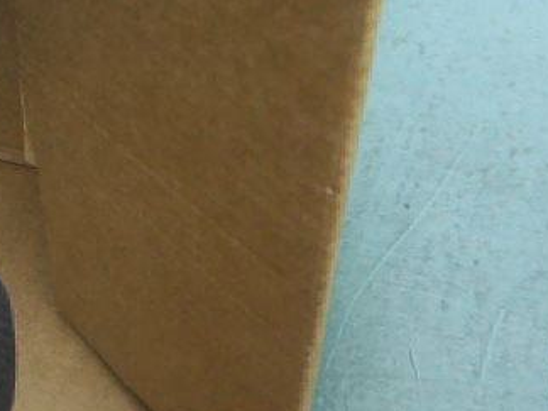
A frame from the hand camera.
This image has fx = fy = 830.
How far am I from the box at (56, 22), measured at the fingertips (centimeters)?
9.7 cm
